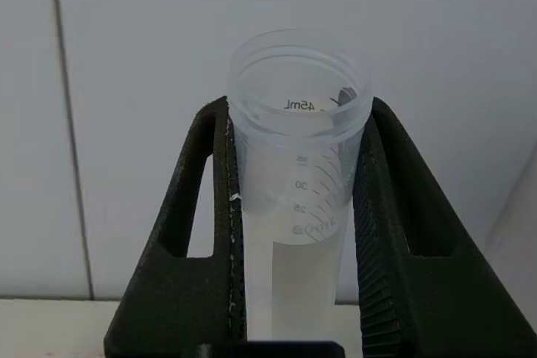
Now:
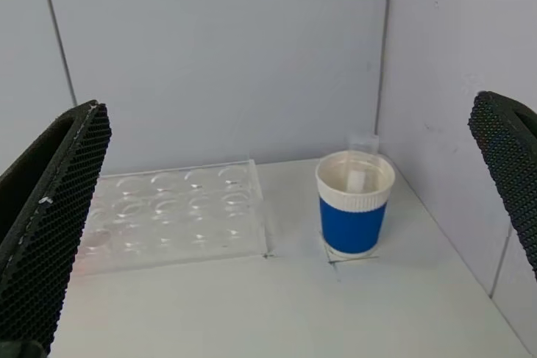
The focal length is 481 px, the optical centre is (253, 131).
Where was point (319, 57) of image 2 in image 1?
hidden
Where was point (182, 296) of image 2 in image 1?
out of view
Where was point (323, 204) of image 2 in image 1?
out of view
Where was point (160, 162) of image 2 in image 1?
hidden
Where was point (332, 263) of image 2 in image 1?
out of view
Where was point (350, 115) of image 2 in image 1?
hidden
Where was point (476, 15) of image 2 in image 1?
out of view
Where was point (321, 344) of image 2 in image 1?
out of view
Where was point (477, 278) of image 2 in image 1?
out of view
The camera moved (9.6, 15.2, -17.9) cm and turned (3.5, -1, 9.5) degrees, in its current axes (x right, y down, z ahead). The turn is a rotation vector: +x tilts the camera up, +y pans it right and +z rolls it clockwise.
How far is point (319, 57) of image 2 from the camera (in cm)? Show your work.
Same point in image 1: hidden, so can't triangulate
Depth by eye ≈ 61.3 cm
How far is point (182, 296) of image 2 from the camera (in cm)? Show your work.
Same point in image 1: out of view, so can't triangulate
Depth by eye ≈ 46.0 cm
